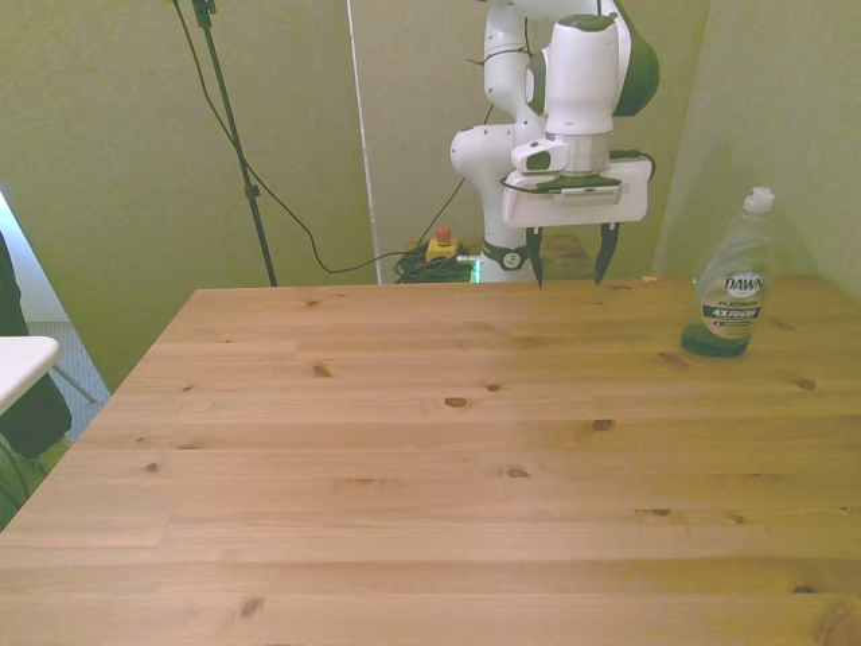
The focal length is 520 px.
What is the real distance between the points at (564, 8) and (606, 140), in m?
0.291
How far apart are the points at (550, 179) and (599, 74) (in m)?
0.134
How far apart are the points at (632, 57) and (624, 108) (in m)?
0.064
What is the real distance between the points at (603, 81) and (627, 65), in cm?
10.7
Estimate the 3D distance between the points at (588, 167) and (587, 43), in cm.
14.1
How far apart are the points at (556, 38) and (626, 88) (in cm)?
13.6
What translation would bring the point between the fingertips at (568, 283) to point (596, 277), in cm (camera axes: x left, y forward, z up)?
-4.0, -0.9, 0.7
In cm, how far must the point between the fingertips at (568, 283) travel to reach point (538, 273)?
5.4
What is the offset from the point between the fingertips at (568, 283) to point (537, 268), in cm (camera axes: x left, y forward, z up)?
5.2, -2.4, 2.0
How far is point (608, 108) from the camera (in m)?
0.649
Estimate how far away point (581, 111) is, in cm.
64.2
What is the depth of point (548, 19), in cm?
83.5
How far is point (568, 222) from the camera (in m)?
0.734
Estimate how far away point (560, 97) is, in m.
0.645
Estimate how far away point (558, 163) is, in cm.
67.5
